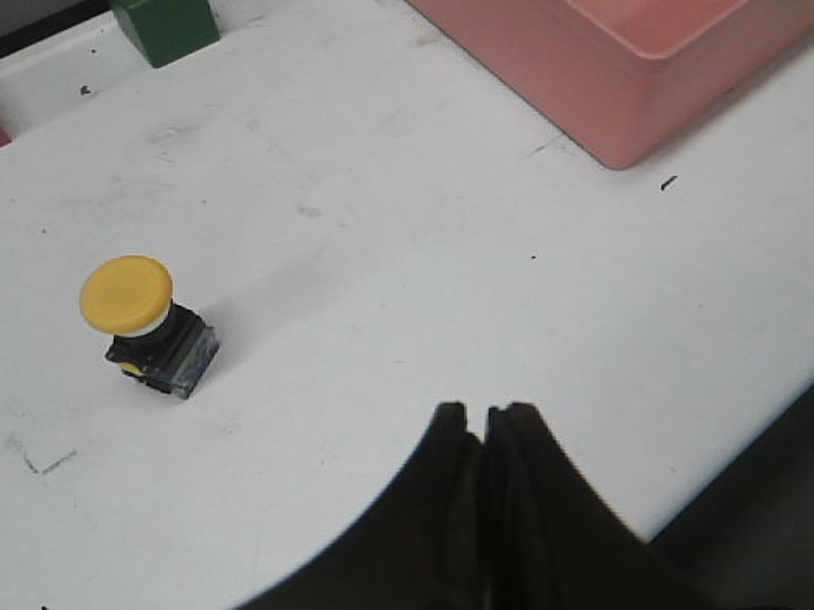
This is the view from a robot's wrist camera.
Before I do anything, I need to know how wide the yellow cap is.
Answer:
3.7 centimeters
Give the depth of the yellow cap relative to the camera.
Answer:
32.5 centimeters
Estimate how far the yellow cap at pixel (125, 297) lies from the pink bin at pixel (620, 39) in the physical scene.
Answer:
25.8 centimeters
